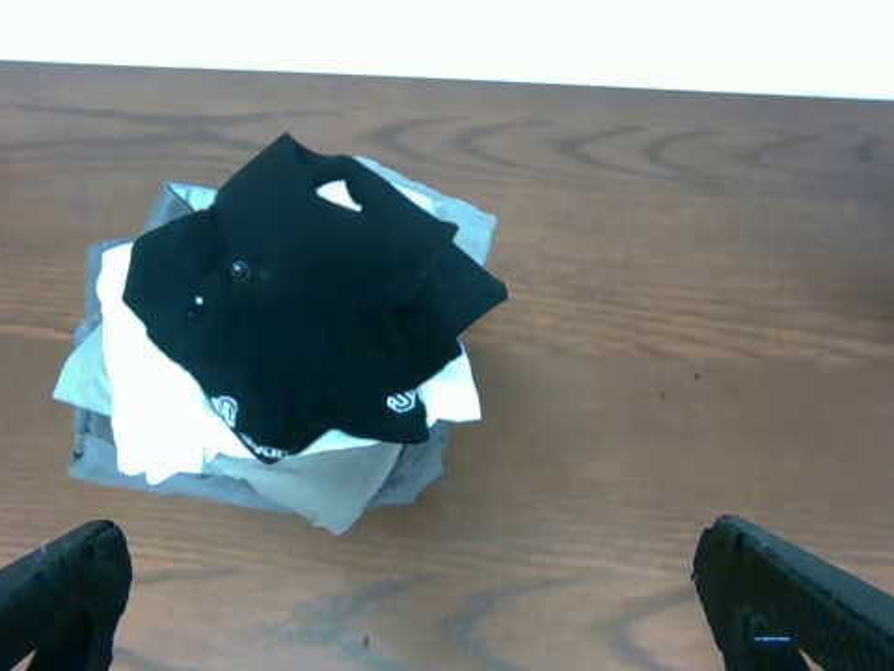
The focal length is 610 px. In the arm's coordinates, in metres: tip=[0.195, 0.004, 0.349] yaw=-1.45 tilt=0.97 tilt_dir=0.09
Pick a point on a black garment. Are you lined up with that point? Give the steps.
Black garment: at (310, 299)
Spot straight below the gripper: (383, 649)
Error right in the picture ≈ -0.054 m
Error up in the picture ≈ 0.185 m
Picture right, in the arm's axes = (cos(yaw), sin(yaw)) = (cos(-1.45), sin(-1.45)) = (0.121, -0.993)
Picture up, in the arm's axes = (-sin(yaw), cos(yaw)) = (0.993, 0.121)
Move = error right × picture right + error up × picture up = -0.054 × (0.121, -0.993) + 0.185 × (0.993, 0.121) = (0.177, 0.076) m
New position = tip + move = (0.195, 0.004) + (0.177, 0.076) = (0.372, 0.080) m
Distance to move = √(0.177² + 0.076²) = 0.193 m
Lined up (within 0.02 m)? 0.193 ≥ 0.02, so no
